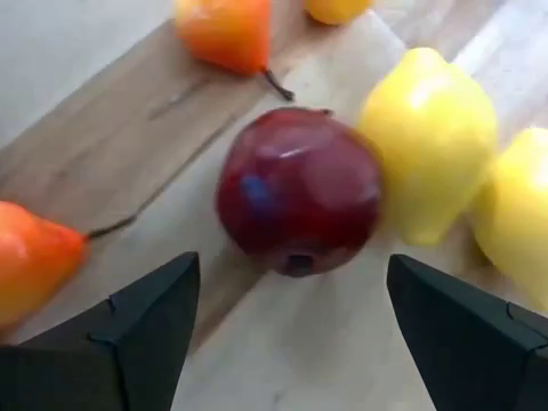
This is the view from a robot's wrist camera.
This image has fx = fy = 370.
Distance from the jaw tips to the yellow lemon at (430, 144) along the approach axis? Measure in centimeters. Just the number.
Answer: 1.2
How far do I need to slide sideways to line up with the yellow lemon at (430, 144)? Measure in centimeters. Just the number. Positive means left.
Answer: -4.1
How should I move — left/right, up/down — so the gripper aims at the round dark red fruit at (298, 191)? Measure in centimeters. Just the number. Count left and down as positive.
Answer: 0.0, -2.8
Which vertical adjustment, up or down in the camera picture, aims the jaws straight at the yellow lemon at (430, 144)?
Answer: up
